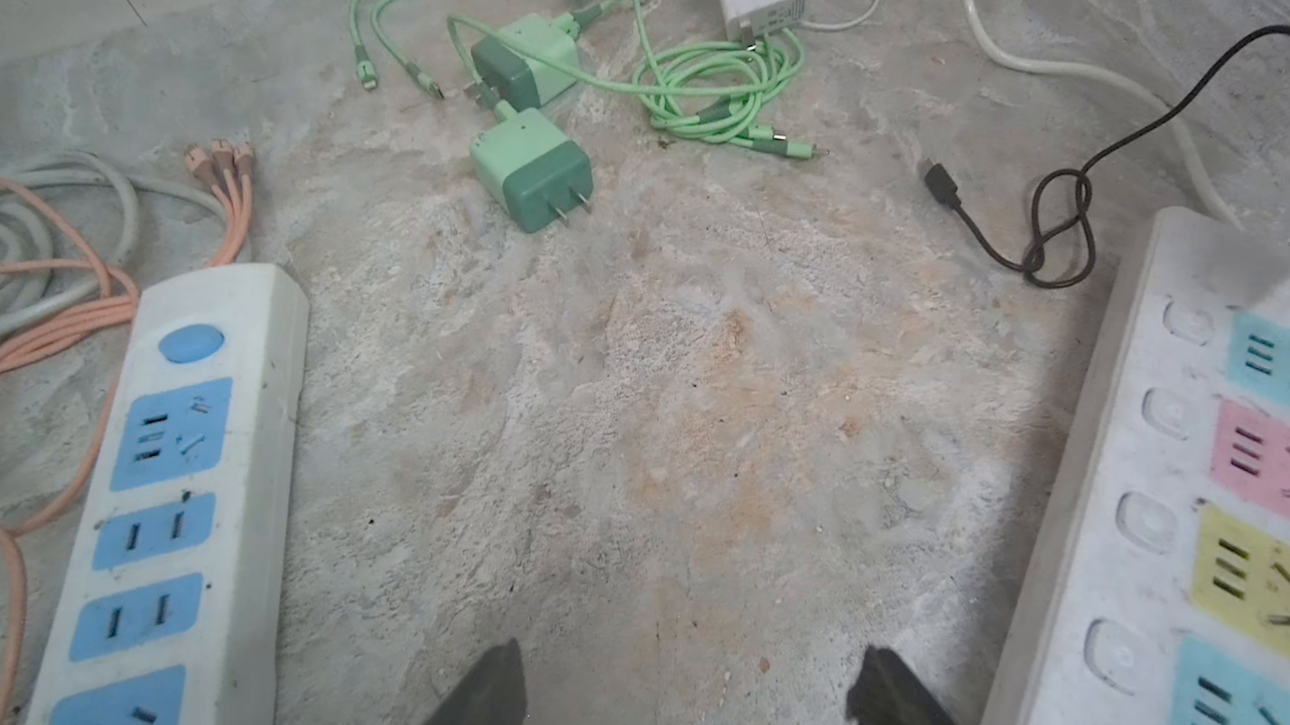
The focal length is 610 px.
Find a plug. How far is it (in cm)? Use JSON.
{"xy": [536, 170], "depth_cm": 28.0}
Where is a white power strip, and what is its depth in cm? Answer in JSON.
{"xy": [150, 708], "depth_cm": 16.6}
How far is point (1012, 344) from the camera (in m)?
0.26
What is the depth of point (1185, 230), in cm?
25.3
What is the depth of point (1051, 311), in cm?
26.9
